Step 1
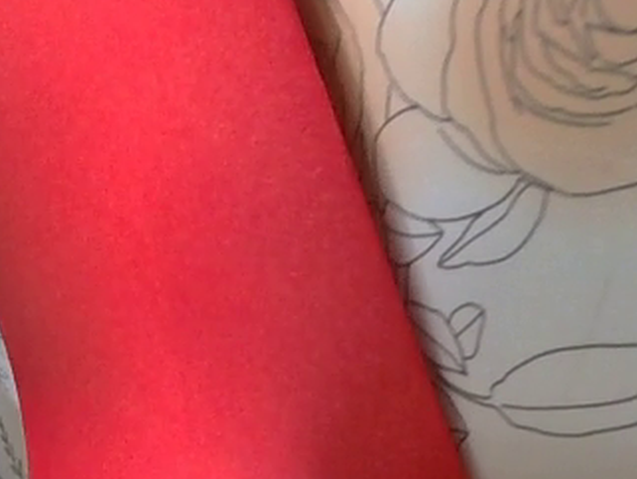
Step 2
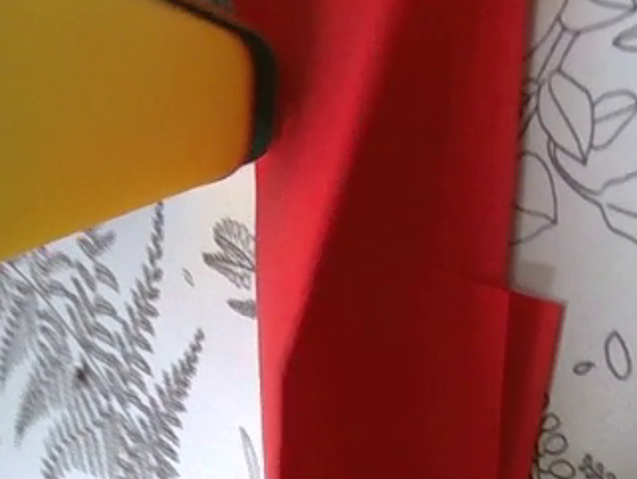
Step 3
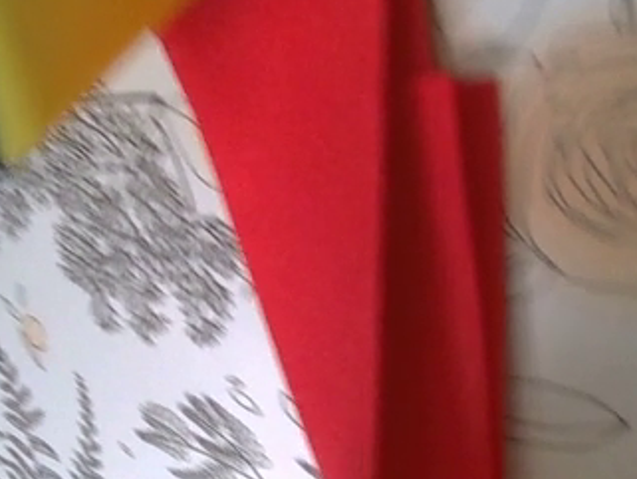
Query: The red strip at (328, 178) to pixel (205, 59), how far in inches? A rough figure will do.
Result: approx. 1 inch
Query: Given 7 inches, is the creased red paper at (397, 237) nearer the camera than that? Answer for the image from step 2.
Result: yep
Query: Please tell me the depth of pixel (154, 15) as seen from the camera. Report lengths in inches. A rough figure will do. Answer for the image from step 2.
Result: approx. 3 inches
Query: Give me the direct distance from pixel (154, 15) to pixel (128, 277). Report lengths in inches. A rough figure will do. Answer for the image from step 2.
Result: approx. 3 inches
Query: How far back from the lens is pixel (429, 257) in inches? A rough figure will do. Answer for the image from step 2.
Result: approx. 3 inches
